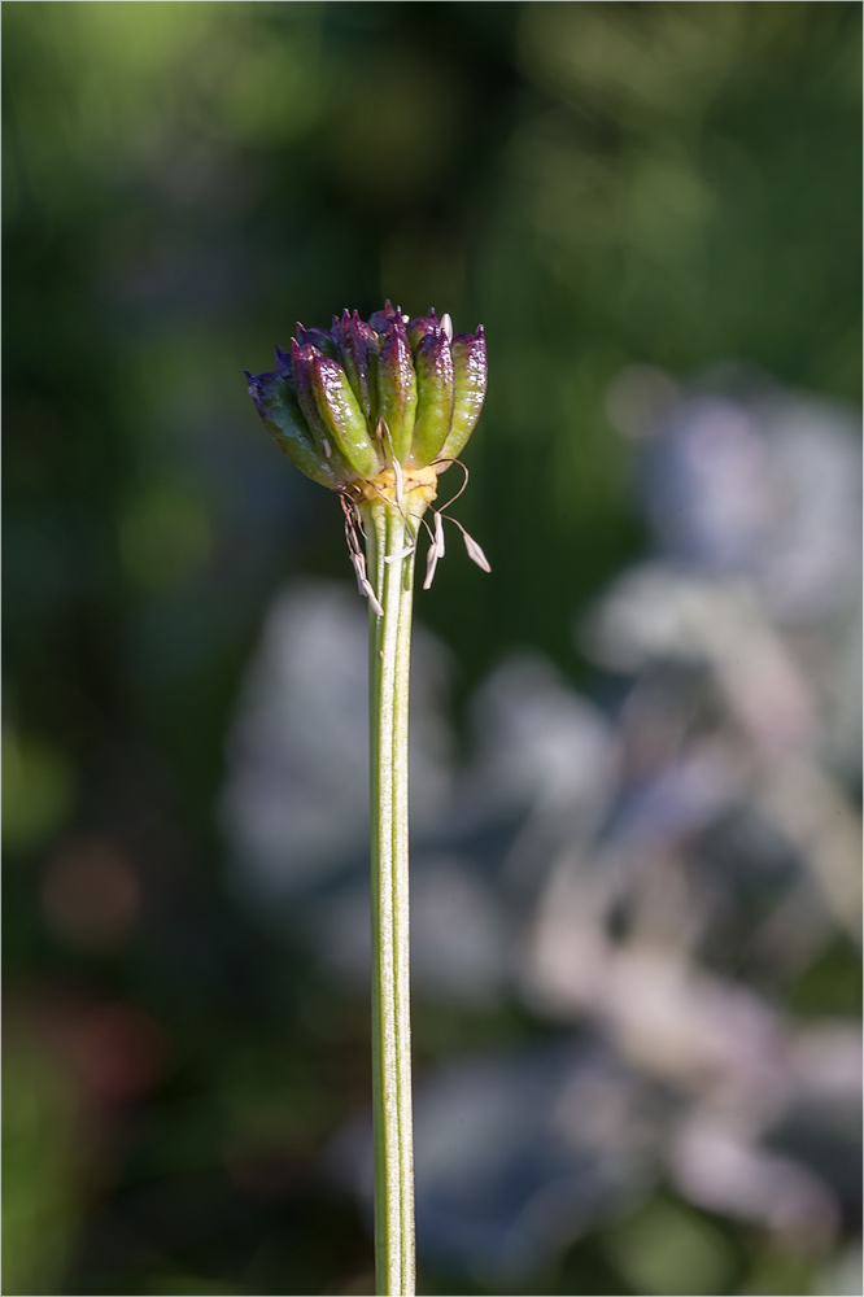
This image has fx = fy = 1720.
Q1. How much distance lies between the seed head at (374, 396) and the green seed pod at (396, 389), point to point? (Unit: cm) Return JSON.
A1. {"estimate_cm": 0.5}

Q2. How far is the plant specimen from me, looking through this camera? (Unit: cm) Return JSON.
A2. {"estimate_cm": 18.3}

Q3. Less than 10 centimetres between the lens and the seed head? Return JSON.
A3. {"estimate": false}

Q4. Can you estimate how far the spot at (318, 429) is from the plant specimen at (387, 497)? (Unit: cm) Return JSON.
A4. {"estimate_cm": 1.1}

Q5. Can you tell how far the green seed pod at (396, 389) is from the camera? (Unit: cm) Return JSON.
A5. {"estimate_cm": 18.3}

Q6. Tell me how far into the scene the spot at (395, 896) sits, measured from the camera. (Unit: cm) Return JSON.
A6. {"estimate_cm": 16.9}

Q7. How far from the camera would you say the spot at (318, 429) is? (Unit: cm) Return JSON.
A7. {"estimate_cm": 18.6}

